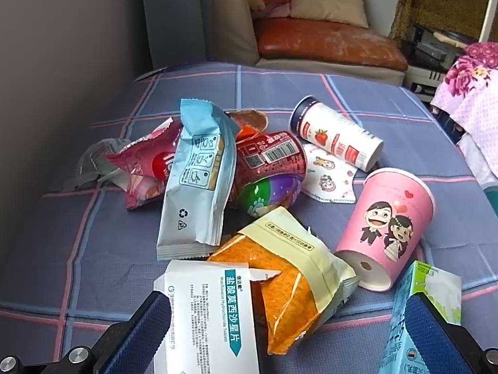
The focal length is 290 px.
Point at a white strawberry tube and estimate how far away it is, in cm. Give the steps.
Location: (337, 136)
Opposite edges: (326, 151), (346, 117)
Size in pixels = sqrt((346 - 326)**2 + (151 - 117)**2) = 39 px
Actual size ~ 4.7 cm
Distance = focal length * actual size / size in pixels = 290 * 4.7 / 39 = 34.9 cm
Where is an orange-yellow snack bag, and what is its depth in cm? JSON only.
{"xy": [290, 282], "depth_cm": 18.8}
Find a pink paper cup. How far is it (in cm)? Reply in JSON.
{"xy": [389, 225], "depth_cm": 20.7}
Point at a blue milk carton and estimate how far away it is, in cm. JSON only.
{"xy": [413, 362], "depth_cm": 16.1}
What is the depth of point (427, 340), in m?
0.089
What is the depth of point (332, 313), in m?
0.201
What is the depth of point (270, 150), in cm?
27.0
